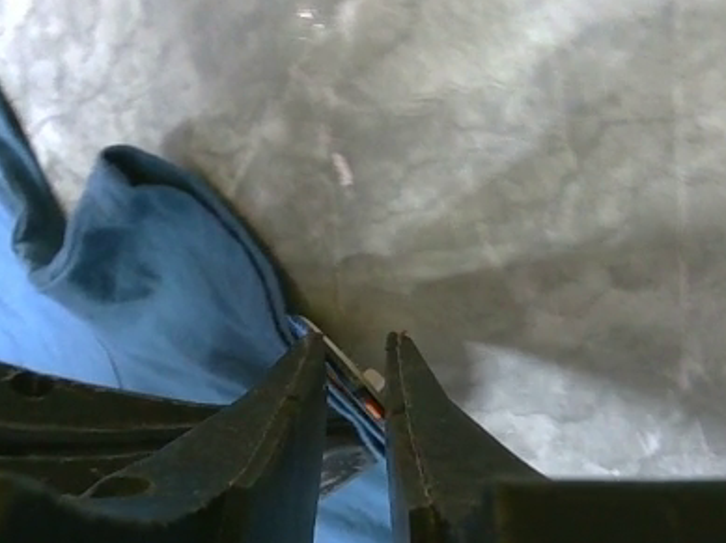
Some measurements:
(1) depth of pixel (56, 264)
(Unit: mm)
Solution: The range from the camera to pixel (56, 264) is 216 mm.
(2) How far does pixel (320, 64) lie from the point of view of this shot in mm?
Solution: The range from the camera to pixel (320, 64) is 142 mm.
(3) Say the depth of the tiny orange-brown brooch seen at (368, 398). (Unit: mm)
Solution: The camera sees the tiny orange-brown brooch seen at (368, 398) at a depth of 176 mm.
(4) Figure out the depth difference between pixel (443, 375) and the closer pixel (590, 176)
(Unit: mm)
Solution: How much farther pixel (443, 375) is than pixel (590, 176) from the camera: 48 mm.
(5) How far is pixel (502, 77) from where the picture was taken in mm?
Solution: Pixel (502, 77) has a depth from the camera of 117 mm.
(6) camera to pixel (198, 23) distance pls
(Unit: mm)
Solution: The camera sees pixel (198, 23) at a depth of 159 mm.
(7) Distance of the tiny orange-brown brooch seen at (368, 398) relative to pixel (590, 176) in mm?
Solution: The vector from pixel (590, 176) to the tiny orange-brown brooch seen at (368, 398) has a length of 83 mm.
